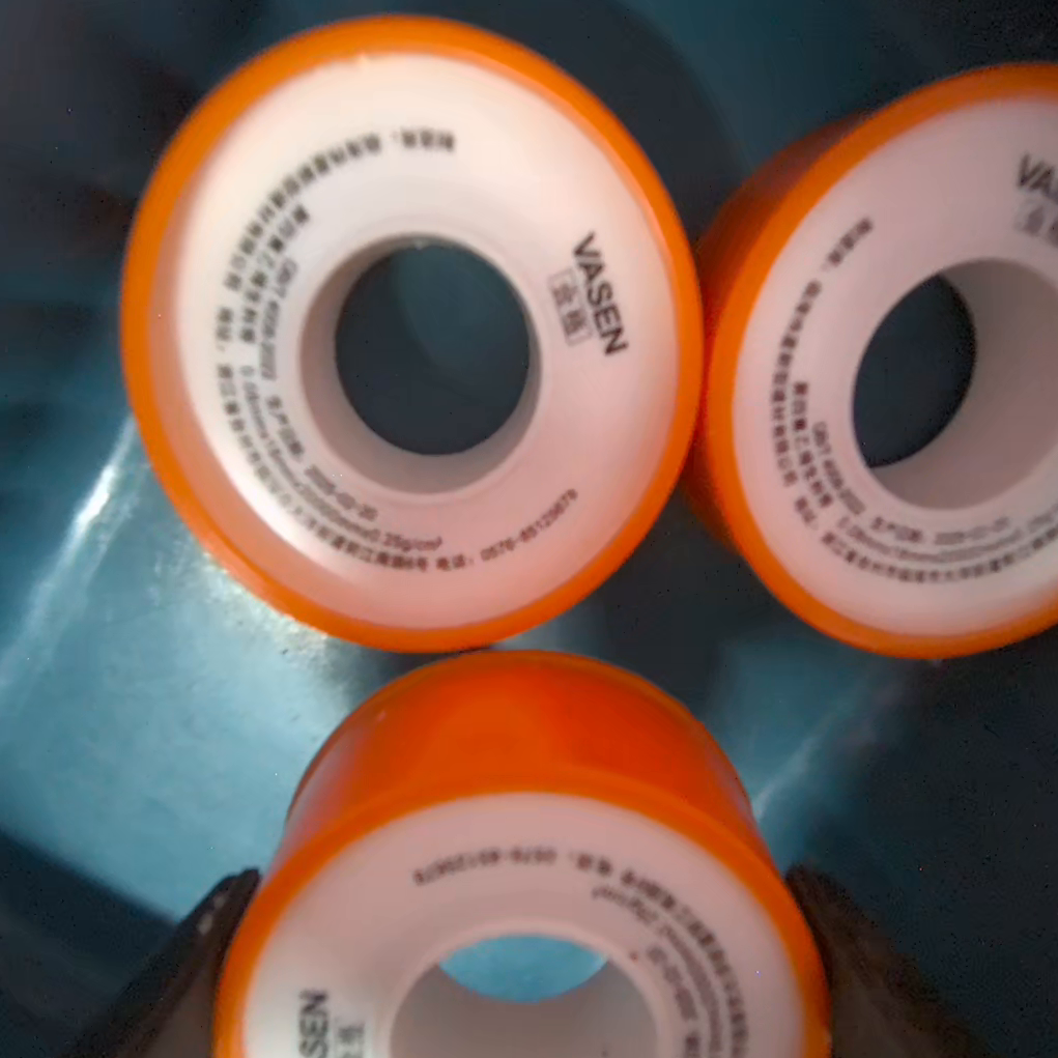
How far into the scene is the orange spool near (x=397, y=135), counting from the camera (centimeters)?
7.9 centimeters
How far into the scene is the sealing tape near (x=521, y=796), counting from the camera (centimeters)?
6.9 centimeters
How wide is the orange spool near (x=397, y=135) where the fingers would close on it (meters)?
0.070 meters
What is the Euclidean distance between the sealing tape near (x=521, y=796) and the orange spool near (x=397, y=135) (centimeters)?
6.8 centimeters
